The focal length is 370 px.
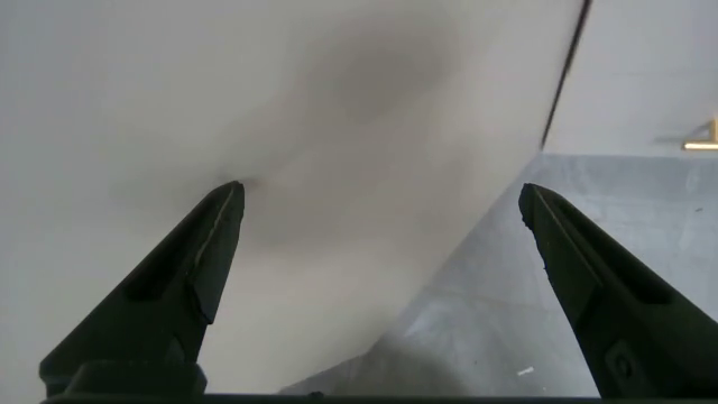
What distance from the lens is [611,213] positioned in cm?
58.0

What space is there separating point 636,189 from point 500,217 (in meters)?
0.21

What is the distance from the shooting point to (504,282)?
607mm

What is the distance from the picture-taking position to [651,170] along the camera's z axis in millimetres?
577

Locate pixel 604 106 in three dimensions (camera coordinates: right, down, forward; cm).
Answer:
(26.6, -10.2, 39.5)

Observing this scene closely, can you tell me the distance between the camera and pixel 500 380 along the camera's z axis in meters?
0.57

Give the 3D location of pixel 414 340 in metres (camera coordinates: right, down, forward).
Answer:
(0.096, 0.241, 0.630)

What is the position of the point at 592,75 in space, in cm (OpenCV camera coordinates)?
(22.5, -12.0, 35.0)

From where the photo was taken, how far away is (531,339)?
22.54 inches

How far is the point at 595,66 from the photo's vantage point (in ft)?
1.11

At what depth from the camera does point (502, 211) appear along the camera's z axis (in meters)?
0.63

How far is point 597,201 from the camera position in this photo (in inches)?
23.29

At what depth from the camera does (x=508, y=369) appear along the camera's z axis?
1.883 ft

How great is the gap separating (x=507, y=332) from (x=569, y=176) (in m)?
0.28

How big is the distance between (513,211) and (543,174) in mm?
84
